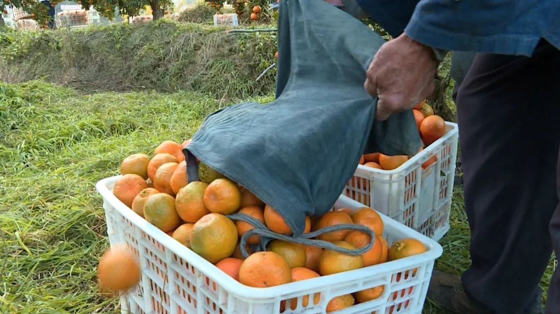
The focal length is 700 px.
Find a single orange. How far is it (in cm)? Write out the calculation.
Pixel: (265, 270)
Edges: (239, 271), (291, 270)
Apparent size = sqrt((291 - 239)^2 + (271 - 270)^2) = 52 px
Physical size: about 8.2 cm
Depth = focal length * physical size / apparent size = 700 * 8.2 / 52 = 110.4 cm
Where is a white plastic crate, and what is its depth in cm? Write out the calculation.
Pixel: (413, 187)
Edges: (364, 204), (455, 169)
Apparent size = sqrt((455 - 364)^2 + (204 - 169)^2) = 97 px
Physical size: about 22.0 cm
Depth = focal length * physical size / apparent size = 700 * 22.0 / 97 = 158.8 cm
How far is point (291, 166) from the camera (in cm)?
115.7
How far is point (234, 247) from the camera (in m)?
1.191
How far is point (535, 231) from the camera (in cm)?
133.6
